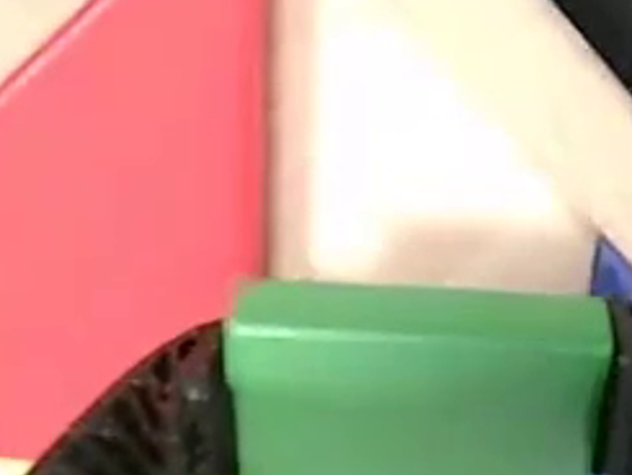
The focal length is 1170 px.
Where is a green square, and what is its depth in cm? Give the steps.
Pixel: (416, 422)
Endpoints: (237, 435), (590, 450)
Size in pixels = √((590 - 237)² + (450 - 435)²) = 353 px
Physical size ≈ 3.7 cm
Depth = focal length · physical size / size in pixels = 1170 · 3.7 / 353 = 12.3 cm
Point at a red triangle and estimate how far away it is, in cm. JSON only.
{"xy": [83, 225], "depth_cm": 12.8}
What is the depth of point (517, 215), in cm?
13.2
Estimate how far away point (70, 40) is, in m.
0.122
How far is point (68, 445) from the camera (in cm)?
10.4
